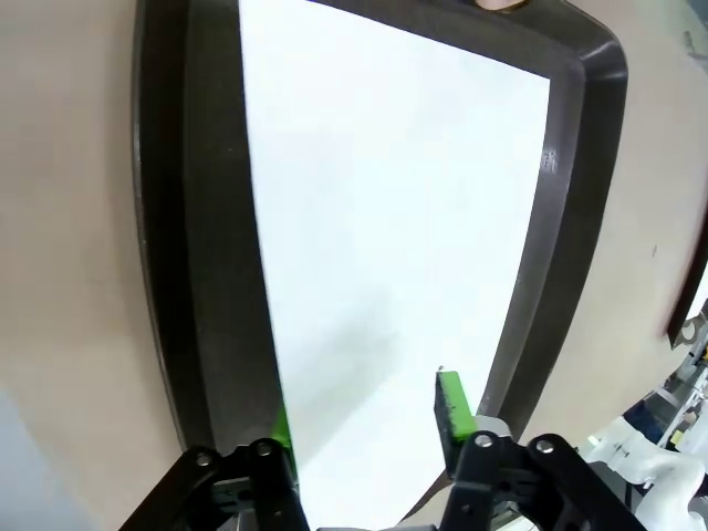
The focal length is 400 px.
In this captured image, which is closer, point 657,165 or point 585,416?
point 657,165

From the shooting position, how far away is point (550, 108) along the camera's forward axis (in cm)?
22.6

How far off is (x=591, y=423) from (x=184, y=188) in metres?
0.734

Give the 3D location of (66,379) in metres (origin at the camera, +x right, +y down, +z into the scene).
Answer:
(-0.163, 0.061, 0.179)

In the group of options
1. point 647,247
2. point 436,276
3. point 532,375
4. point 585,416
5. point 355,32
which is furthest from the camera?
point 585,416

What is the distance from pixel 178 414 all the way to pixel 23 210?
0.441 ft

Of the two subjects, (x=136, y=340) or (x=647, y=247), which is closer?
(x=136, y=340)

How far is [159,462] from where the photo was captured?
0.230 meters

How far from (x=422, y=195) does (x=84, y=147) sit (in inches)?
6.64

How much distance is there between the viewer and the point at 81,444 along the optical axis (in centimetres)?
20.0

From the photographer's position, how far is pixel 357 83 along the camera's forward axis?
0.172 metres

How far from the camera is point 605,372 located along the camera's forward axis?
1.645 ft

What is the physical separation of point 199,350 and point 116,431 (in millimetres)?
95

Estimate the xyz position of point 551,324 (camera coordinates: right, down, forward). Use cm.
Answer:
(16.0, 4.3, 29.5)

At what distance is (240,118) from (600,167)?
0.756 ft

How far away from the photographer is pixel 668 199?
1.212ft

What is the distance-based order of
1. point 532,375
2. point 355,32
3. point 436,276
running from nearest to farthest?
point 355,32, point 436,276, point 532,375

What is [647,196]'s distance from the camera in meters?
0.341

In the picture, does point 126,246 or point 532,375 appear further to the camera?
point 532,375

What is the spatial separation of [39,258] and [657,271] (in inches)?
25.01

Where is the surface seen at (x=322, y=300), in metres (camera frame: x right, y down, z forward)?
(-0.017, 0.015, 0.214)

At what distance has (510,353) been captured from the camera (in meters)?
0.318

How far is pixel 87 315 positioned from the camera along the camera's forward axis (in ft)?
0.564
